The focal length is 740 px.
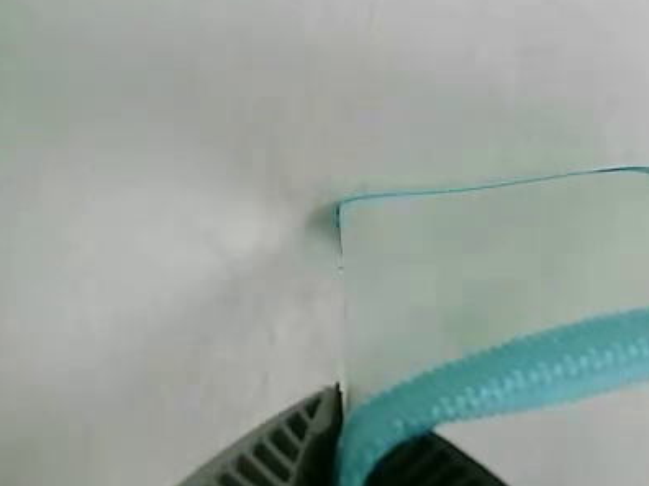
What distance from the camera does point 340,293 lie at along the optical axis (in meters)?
0.286

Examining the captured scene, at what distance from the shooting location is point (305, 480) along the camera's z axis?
0.115m

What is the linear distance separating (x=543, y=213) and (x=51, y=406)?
0.640 feet

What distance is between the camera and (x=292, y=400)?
0.283m

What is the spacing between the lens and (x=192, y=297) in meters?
0.290

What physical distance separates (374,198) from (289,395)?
83mm

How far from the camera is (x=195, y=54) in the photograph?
300mm

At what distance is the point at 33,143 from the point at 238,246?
0.288ft

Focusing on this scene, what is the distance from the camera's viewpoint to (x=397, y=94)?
29.6cm

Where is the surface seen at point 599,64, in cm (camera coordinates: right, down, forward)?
(11.2, -7.3, 29.6)

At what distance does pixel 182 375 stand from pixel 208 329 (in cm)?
2.0

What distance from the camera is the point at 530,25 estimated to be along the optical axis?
297mm

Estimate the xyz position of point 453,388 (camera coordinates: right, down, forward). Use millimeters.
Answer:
(22, 25, 123)

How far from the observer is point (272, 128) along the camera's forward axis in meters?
0.296

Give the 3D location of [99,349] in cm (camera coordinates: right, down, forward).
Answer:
(-8.5, 4.1, 28.9)

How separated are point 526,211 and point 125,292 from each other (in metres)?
0.154

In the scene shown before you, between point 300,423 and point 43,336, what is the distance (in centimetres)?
18.7

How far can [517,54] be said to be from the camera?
0.297 meters
